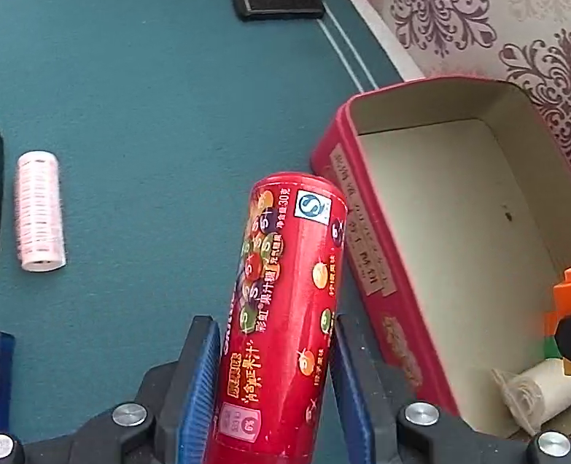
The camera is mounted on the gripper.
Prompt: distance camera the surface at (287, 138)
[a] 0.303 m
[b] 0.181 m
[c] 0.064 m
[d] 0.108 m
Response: a

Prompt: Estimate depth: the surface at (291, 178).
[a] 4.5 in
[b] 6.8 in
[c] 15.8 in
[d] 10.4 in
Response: a

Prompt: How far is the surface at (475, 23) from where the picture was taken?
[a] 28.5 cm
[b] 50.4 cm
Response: a

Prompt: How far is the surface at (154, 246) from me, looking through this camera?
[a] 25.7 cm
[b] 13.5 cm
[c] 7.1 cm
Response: a

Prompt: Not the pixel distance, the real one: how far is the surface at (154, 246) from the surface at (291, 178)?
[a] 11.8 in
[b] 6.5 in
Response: b

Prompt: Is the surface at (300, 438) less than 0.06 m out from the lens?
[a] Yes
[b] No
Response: b

